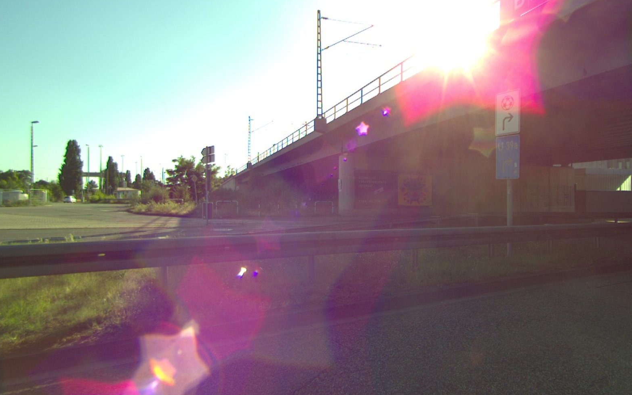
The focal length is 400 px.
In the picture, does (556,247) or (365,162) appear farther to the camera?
(365,162)

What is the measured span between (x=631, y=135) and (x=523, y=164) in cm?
1428

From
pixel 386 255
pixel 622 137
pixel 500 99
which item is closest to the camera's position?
pixel 386 255

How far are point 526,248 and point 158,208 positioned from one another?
84.5ft

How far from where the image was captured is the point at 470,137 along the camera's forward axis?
26.3m

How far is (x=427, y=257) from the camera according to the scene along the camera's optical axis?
7616 mm

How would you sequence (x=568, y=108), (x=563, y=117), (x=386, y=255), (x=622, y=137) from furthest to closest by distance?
(x=622, y=137), (x=563, y=117), (x=568, y=108), (x=386, y=255)

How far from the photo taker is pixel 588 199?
4429 cm

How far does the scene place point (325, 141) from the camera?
36457 mm

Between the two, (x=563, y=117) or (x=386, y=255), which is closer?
(x=386, y=255)

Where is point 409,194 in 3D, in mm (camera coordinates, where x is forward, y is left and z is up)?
(32918, -7697, 257)

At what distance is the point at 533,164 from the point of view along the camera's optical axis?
3946cm

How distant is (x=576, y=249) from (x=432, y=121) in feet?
39.9

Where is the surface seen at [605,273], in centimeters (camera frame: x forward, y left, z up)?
(752, -545, -138)

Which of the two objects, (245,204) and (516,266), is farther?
(245,204)

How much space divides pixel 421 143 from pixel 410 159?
3.48 meters

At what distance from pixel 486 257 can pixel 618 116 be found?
16.7 m

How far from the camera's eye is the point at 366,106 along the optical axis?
22.5 m

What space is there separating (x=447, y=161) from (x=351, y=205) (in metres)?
10.2

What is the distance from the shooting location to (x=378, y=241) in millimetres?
5896

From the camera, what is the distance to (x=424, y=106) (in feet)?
68.4

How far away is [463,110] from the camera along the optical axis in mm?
17415

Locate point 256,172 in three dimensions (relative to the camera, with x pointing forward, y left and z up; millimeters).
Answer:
(69422, 10319, 4171)
